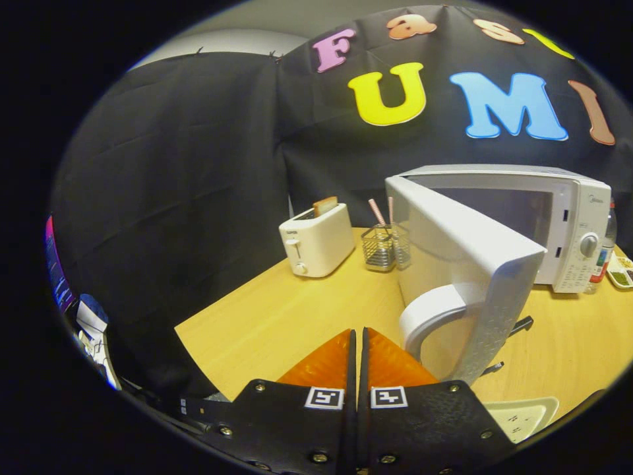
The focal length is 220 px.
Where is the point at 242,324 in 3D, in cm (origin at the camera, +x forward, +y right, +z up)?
(41.9, -17.0, -21.1)

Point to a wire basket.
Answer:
(380,249)

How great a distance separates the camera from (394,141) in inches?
25.38

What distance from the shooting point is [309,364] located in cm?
9.3

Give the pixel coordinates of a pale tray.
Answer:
(525, 415)

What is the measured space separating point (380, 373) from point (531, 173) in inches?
13.22

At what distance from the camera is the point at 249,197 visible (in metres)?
0.900

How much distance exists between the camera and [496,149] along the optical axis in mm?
419

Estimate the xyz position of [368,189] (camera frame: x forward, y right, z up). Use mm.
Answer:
(784, 190, 213)

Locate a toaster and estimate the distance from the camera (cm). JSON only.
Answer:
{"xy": [317, 241], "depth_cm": 48.7}

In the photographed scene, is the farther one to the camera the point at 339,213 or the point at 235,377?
the point at 339,213

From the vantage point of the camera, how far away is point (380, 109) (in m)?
0.626

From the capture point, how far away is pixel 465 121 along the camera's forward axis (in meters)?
0.452

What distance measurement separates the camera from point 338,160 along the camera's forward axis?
2.699 ft

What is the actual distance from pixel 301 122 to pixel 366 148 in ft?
1.229

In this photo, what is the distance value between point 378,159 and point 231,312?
0.723m

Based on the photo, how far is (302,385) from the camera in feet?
0.242

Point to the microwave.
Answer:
(554, 218)

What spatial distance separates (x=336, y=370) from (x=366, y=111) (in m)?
0.859

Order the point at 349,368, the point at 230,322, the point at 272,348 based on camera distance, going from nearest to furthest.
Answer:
the point at 349,368 → the point at 272,348 → the point at 230,322

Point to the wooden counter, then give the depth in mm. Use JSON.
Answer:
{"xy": [264, 323], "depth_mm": 406}

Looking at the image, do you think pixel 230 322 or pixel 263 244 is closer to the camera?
pixel 230 322
